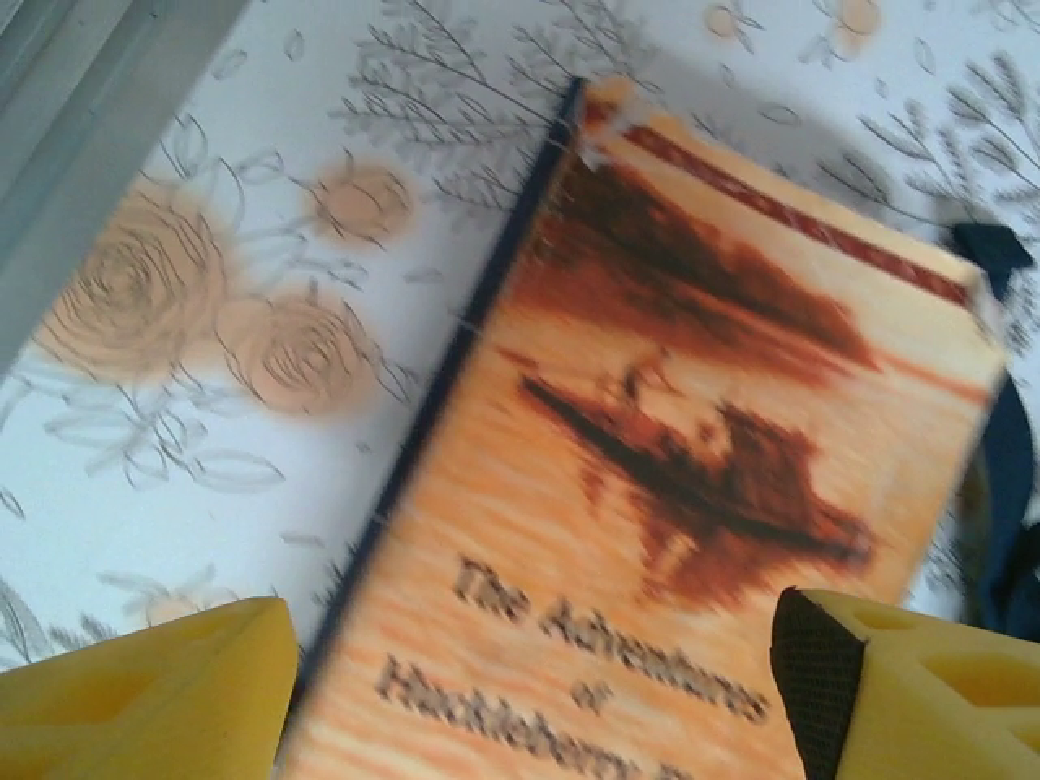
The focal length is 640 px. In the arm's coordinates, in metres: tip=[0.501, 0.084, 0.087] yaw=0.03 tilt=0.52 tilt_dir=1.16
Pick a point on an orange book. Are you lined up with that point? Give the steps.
Orange book: pixel (697, 488)
Where the gripper would land: (496, 564)
Error right in the picture: about 0.043 m
Error up in the picture: about 0.014 m
Picture right, in the arm's axes = (cos(yaw), sin(yaw)) = (cos(0.03), sin(0.03)) = (1.000, 0.030)
Picture up, in the arm's axes = (-sin(yaw), cos(yaw)) = (-0.030, 1.000)
Move = error right * picture right + error up * picture up = 0.043 * (1.000, 0.030) + 0.014 * (-0.030, 1.000) = (0.043, 0.015) m
Target = tip + move = (0.501, 0.084) + (0.043, 0.015) = (0.544, 0.099) m
Distance to move = sqrt(0.043^2 + 0.015^2) = 0.046 m
Lined up (within 0.02 m)? 0.046 >= 0.02, so no
